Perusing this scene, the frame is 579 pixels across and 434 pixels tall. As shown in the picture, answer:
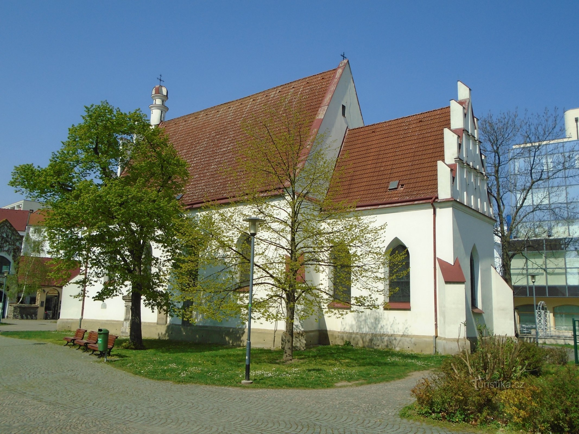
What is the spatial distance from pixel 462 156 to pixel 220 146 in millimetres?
11676

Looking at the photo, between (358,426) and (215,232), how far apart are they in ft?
26.5

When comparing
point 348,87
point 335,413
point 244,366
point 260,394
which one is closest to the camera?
point 335,413

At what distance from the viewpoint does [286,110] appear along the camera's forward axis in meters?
22.5

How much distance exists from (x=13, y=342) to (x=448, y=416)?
64.4 feet

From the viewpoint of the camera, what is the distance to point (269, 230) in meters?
15.2

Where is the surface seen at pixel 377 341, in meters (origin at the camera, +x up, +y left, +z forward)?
(-4.83, -3.40, 18.70)

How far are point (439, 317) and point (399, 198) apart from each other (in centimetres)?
478

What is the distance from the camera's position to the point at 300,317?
14867 millimetres

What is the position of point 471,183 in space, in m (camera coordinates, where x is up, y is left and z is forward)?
(1.38, -7.56, 20.05)

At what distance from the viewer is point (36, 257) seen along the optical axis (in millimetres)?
46562

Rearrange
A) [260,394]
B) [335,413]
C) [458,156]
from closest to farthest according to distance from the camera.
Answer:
[335,413]
[260,394]
[458,156]

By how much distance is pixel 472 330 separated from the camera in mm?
17938

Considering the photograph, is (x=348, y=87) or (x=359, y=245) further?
(x=348, y=87)

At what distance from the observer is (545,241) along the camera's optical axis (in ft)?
119

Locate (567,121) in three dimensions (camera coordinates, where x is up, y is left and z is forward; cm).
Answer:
(1026, -2969, 5169)

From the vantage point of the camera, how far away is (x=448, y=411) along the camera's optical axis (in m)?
8.26

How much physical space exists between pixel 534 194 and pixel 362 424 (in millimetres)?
37809

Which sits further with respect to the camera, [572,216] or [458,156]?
[572,216]

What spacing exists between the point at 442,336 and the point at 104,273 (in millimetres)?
13262

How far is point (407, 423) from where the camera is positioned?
8094 mm

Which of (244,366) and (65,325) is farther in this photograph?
(65,325)

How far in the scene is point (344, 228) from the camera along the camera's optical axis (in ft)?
48.1
